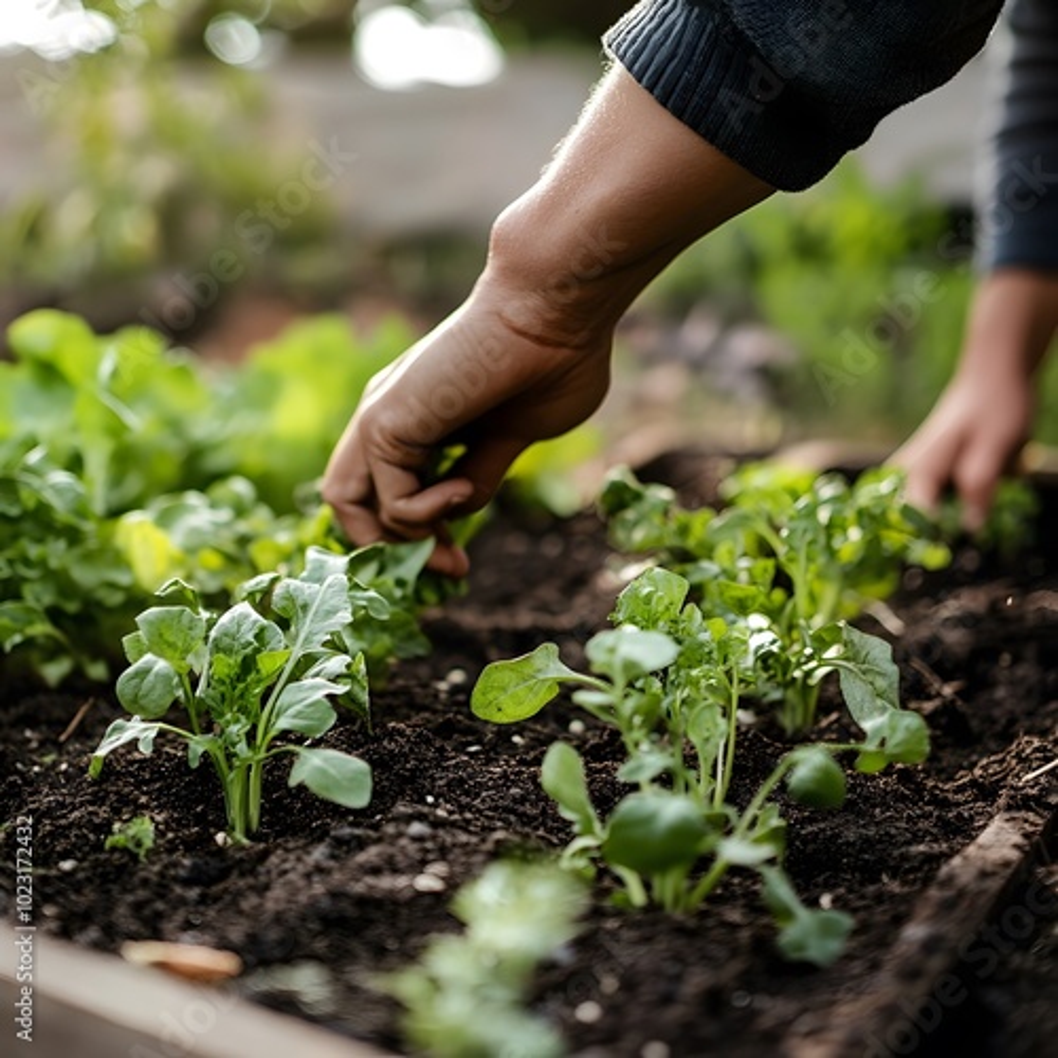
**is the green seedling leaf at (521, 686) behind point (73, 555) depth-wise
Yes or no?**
No.

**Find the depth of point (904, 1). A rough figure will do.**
74 cm.

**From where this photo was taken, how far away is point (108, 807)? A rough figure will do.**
84 cm.

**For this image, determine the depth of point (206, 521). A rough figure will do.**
99 cm.

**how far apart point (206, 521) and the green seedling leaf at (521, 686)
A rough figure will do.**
26 cm.

